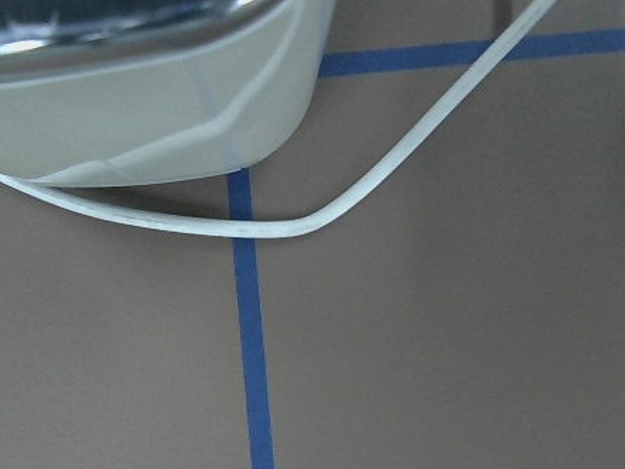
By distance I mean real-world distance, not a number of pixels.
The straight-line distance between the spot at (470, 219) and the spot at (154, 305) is 15.4 centimetres.
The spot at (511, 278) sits 31.5 centimetres from the camera.
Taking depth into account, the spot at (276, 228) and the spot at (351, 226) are 3.6 centimetres apart.
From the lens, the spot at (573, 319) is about 31.7 centimetres away.
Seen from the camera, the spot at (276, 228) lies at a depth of 30.5 centimetres.
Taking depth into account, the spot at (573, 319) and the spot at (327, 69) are 16.6 centimetres apart.
